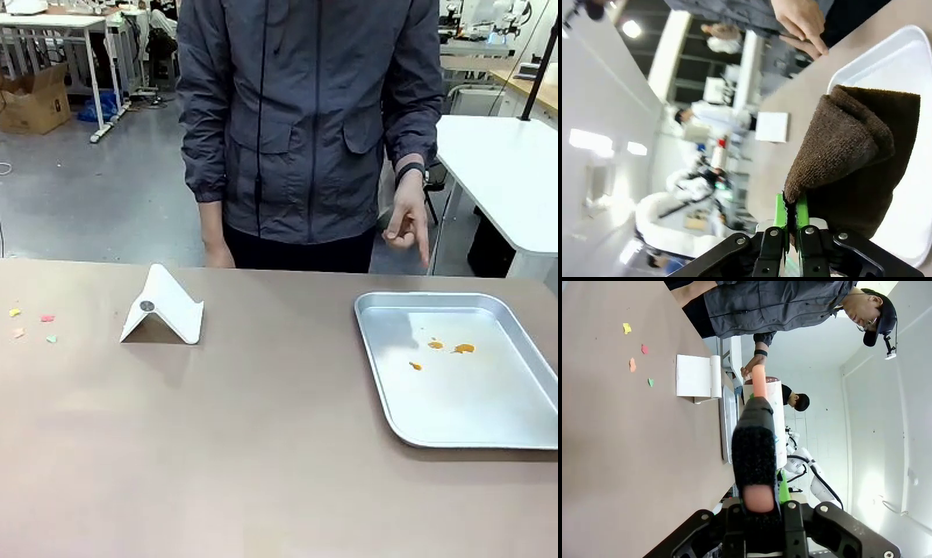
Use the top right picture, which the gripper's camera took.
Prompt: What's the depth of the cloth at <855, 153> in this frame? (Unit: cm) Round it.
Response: The camera is 11 cm from the cloth at <855, 153>.

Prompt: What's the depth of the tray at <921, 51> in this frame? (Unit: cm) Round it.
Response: The camera is 24 cm from the tray at <921, 51>.

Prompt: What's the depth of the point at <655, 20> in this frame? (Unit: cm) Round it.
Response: The camera is 567 cm from the point at <655, 20>.

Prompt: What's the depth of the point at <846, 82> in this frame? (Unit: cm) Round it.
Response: The camera is 45 cm from the point at <846, 82>.

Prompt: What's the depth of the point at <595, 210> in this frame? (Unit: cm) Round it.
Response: The camera is 252 cm from the point at <595, 210>.

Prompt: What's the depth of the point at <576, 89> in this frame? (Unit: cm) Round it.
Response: The camera is 182 cm from the point at <576, 89>.

